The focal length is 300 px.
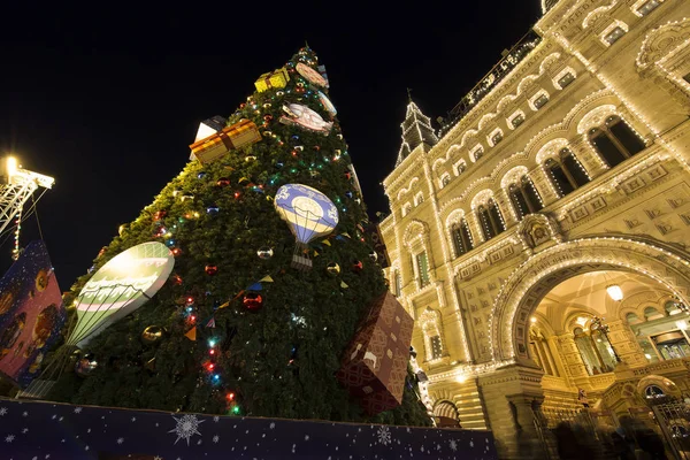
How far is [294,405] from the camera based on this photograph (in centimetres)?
298

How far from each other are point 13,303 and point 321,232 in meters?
3.03

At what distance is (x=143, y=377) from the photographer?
2.76m

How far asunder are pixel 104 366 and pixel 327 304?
2287 mm

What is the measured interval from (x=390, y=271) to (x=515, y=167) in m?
8.44

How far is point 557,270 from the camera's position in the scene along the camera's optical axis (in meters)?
9.68

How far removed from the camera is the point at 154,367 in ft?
9.09

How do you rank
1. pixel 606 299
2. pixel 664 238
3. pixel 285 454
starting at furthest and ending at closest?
pixel 606 299
pixel 664 238
pixel 285 454

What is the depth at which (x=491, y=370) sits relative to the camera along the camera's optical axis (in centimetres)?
1031

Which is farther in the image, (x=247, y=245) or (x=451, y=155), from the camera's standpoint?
(x=451, y=155)

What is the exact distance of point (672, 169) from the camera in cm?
809

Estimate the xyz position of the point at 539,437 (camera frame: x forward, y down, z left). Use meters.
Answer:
(8.88, 6.16, -5.79)

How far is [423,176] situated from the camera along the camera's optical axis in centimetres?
1714

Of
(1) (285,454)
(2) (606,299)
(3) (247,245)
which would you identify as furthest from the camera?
(2) (606,299)

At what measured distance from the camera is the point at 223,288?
3.48 m

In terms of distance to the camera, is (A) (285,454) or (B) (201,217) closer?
(A) (285,454)

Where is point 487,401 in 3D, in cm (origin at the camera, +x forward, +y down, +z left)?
(1023, 588, -486)

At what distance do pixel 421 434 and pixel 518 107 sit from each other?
47.5 ft

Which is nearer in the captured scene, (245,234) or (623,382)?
(245,234)

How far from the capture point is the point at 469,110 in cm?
1529

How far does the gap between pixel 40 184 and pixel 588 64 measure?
72.1ft

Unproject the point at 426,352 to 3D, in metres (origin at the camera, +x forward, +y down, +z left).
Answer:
(13.03, 5.33, -3.53)

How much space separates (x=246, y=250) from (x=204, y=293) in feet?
2.36
